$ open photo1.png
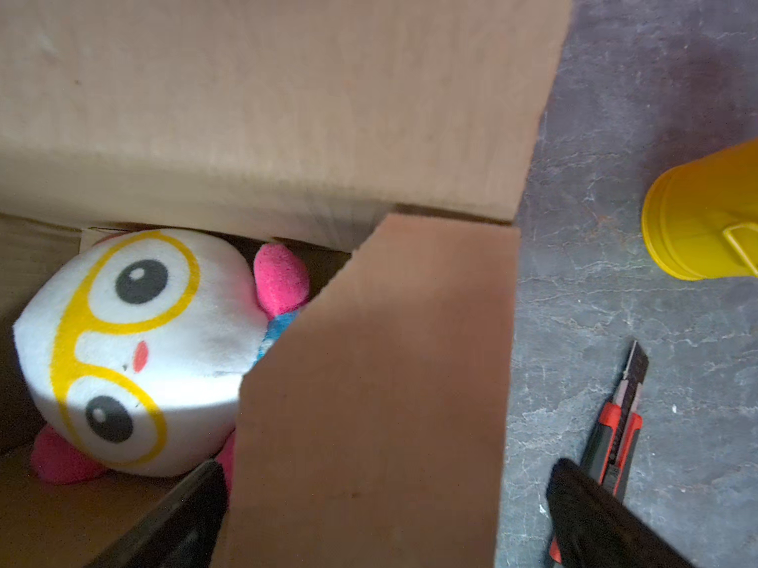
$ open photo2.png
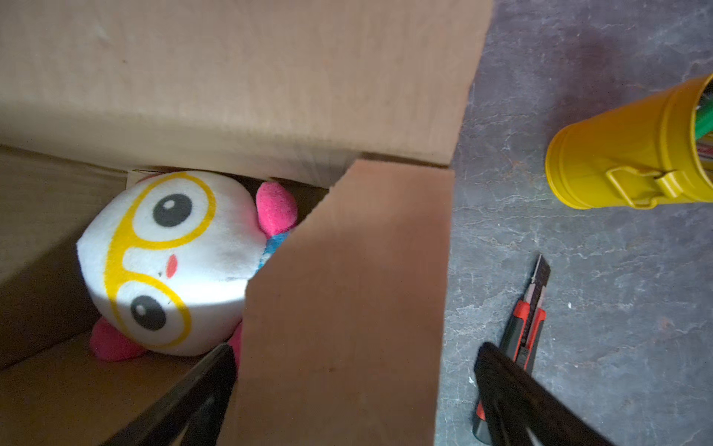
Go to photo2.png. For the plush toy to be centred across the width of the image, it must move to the right.
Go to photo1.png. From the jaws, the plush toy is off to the left as seen in the photo.
